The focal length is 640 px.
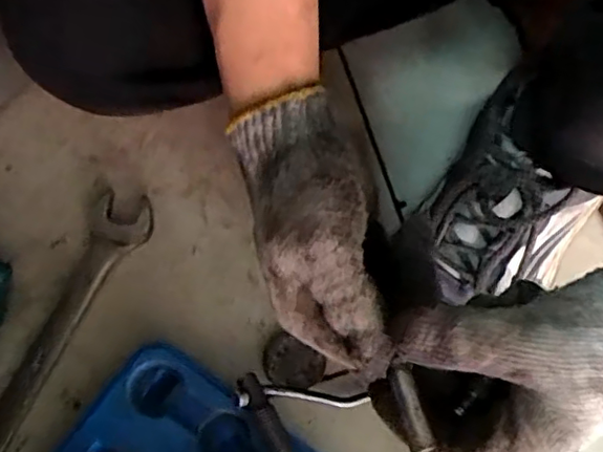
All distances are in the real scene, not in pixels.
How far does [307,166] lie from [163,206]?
0.197 m

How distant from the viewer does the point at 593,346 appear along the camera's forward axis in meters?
0.246

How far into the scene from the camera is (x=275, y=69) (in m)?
0.311

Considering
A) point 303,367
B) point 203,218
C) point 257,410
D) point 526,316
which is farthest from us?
point 203,218

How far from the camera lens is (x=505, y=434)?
0.867 feet

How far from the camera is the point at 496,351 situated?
257 mm

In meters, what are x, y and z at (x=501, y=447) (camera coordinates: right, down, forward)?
(0.086, 0.095, 0.264)

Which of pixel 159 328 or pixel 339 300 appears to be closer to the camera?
pixel 339 300

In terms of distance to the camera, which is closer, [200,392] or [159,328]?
[200,392]

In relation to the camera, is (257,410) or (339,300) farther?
(257,410)

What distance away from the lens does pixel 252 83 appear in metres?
0.307

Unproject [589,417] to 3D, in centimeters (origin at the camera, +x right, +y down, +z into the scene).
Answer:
(11.9, 7.9, 25.2)

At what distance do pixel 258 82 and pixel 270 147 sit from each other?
32 mm

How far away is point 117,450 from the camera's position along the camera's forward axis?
15.14 inches

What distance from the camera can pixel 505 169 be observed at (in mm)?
357

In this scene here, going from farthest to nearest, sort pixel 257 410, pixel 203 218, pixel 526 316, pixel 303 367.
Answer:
pixel 203 218 → pixel 303 367 → pixel 257 410 → pixel 526 316

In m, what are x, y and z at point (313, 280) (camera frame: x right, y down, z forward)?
(0.005, 0.024, 0.280)

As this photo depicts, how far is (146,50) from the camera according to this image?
37.6cm

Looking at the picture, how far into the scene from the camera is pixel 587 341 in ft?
0.811

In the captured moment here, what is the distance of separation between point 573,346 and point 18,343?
0.345 meters

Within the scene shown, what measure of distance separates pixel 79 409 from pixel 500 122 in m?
0.319

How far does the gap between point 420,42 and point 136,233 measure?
10.17 inches

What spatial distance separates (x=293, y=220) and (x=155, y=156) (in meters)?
0.227
